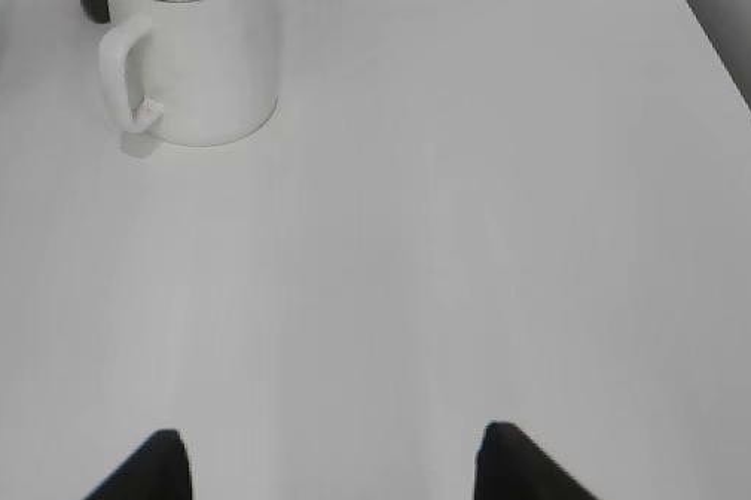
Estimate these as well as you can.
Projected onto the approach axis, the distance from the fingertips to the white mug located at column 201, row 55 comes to 29.5 centimeters.
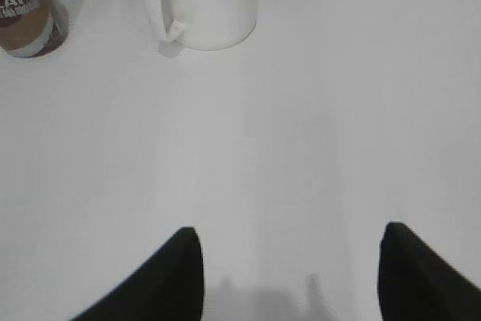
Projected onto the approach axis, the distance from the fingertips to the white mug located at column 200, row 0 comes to 29.5 centimeters.
